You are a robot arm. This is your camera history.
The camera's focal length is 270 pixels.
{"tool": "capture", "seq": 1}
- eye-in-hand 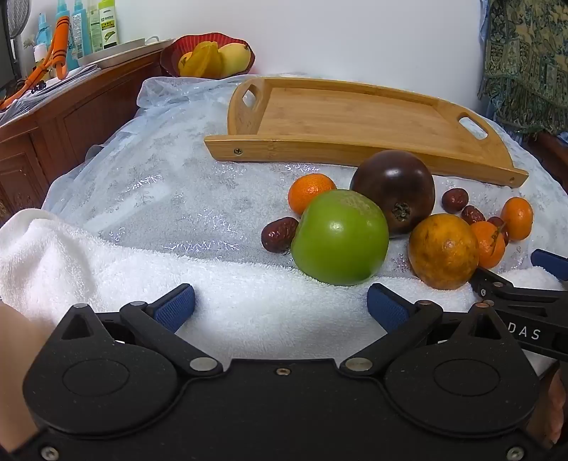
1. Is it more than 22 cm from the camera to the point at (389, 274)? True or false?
False.
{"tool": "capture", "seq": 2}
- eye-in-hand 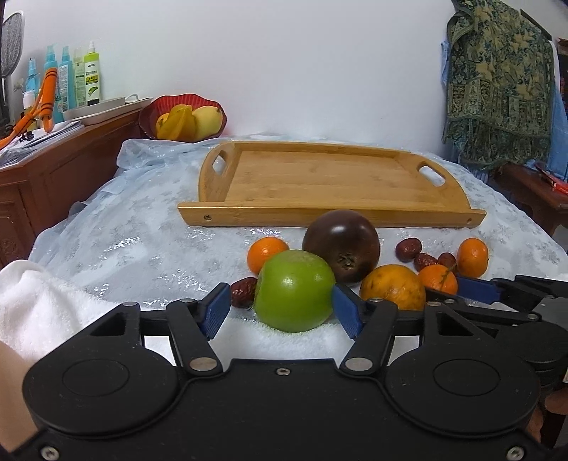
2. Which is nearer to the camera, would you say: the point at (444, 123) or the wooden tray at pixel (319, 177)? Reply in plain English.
The wooden tray at pixel (319, 177) is closer.
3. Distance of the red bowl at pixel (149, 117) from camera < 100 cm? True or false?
True.
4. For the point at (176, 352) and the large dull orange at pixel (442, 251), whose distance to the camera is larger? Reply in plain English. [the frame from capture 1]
The large dull orange at pixel (442, 251) is more distant.
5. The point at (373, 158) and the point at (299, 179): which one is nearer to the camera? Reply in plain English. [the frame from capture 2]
Looks like the point at (299, 179).
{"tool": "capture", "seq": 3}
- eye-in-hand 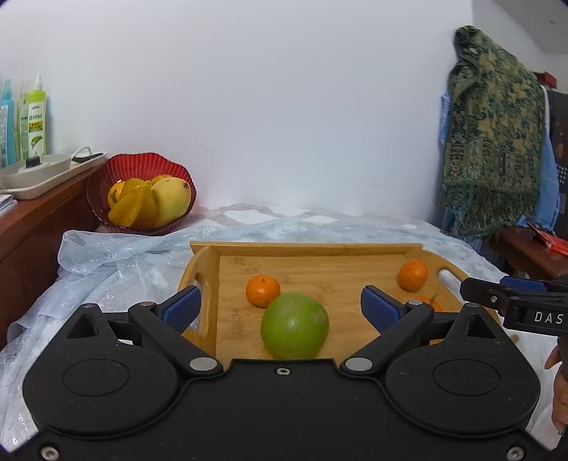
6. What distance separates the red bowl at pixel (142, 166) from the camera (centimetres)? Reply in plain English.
The red bowl at pixel (142, 166) sits about 50.9 cm away.
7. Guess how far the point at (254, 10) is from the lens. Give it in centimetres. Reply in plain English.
The point at (254, 10) sits about 46.8 cm away.
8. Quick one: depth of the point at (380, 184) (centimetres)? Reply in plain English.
About 71.1 cm.
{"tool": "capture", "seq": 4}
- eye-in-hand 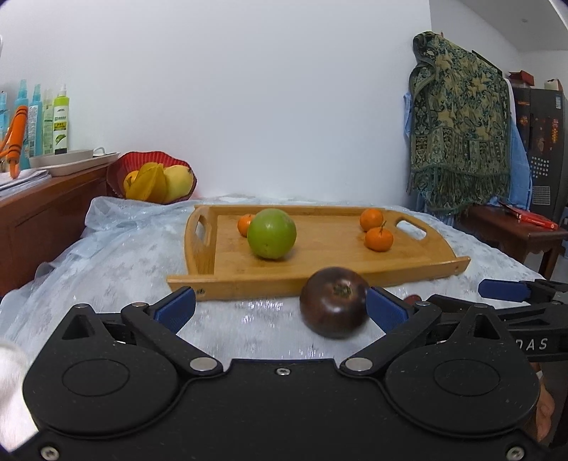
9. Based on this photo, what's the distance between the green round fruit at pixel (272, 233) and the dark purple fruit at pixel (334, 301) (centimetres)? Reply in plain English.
Just about 11.7 cm.
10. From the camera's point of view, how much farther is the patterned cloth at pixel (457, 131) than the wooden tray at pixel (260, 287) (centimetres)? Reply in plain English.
49.2 cm behind.
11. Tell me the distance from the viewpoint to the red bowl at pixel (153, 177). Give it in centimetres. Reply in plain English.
About 47.2 cm.
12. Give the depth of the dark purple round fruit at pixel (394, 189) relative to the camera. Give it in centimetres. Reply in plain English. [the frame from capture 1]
16.3 cm from the camera.
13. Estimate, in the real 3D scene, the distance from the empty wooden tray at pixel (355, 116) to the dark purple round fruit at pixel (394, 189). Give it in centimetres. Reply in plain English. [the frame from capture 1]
Just about 20.5 cm.
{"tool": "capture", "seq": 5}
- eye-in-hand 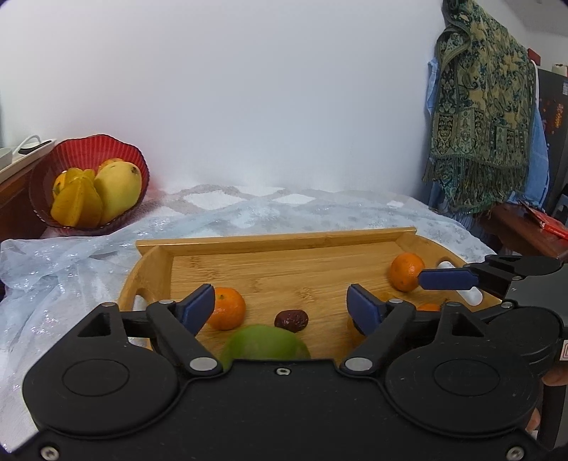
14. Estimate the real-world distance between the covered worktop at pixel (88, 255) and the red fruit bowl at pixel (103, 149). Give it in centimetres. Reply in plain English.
25.5 cm
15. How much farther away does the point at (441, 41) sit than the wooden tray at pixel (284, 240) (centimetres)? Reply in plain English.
About 18.6 cm.
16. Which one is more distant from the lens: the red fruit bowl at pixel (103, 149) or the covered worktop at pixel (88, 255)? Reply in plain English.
That would be the red fruit bowl.
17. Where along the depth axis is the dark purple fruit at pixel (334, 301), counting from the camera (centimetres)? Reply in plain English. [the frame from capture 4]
20.5 cm.
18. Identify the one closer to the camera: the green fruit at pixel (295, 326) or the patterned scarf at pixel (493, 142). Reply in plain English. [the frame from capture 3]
The green fruit sits closer.
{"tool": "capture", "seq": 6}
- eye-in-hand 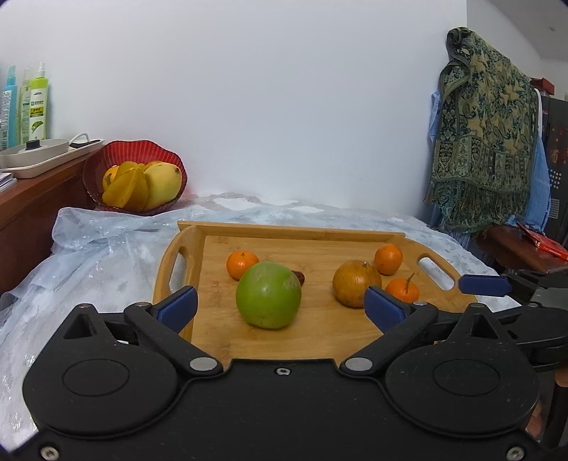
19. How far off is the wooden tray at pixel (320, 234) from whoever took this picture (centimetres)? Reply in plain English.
Somewhere near 41.2 cm.
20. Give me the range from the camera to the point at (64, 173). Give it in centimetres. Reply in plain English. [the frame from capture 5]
Estimated at 31.0 cm.
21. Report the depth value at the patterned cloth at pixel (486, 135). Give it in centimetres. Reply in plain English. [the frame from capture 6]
Roughly 61.7 cm.
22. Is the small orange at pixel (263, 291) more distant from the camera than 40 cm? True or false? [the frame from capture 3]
False.
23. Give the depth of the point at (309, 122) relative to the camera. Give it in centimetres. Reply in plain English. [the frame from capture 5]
About 56.3 cm from the camera.
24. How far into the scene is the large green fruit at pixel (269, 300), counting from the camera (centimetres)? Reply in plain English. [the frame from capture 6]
Around 20.8 cm.
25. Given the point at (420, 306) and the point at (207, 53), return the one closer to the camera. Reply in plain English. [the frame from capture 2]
the point at (420, 306)
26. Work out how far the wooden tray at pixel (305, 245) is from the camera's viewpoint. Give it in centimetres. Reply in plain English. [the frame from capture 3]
The wooden tray at pixel (305, 245) sits about 38.7 cm away.
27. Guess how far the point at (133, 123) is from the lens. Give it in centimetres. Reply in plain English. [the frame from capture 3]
It's 52.5 cm away.
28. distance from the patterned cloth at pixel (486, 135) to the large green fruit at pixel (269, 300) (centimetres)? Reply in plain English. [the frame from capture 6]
~84.4 cm
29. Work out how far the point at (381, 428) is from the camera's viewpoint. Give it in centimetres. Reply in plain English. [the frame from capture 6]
I'd say 3.8 cm.
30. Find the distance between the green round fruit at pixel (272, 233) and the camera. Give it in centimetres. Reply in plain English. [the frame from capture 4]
29.5 cm.
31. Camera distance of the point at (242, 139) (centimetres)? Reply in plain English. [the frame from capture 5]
About 54.1 cm.
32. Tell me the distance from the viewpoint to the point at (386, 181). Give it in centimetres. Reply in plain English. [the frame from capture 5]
Its depth is about 69.9 cm.
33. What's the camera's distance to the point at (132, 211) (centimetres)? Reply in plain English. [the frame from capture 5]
35.3 cm.
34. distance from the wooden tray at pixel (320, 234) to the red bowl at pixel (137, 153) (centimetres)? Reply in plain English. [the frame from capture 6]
43.7 cm or so.
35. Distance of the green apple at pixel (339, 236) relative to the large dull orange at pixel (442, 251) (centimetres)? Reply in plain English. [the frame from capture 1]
Looks like 6.9 cm.
